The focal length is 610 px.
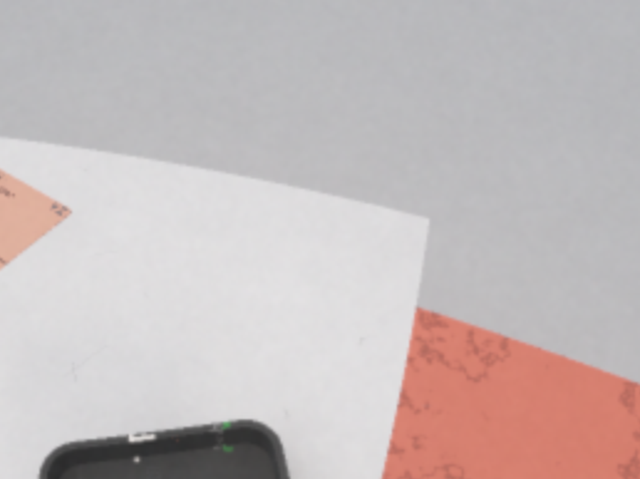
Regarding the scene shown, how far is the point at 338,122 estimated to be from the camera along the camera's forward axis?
72.87 inches

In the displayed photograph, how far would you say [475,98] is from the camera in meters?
2.07

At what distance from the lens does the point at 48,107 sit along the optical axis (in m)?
1.82

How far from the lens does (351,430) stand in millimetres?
216

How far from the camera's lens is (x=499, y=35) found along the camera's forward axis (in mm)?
2519

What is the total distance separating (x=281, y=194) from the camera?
0.31 m

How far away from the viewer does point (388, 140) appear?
1.81 meters

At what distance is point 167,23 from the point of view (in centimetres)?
231.0

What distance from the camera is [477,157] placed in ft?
5.91

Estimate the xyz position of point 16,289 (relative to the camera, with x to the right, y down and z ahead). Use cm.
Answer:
(-13.6, 2.0, 24.8)

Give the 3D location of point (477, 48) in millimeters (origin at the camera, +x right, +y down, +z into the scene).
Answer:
(659, -791, 2383)

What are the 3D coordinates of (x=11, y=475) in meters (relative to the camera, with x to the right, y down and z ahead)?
(-0.110, 0.083, 0.185)
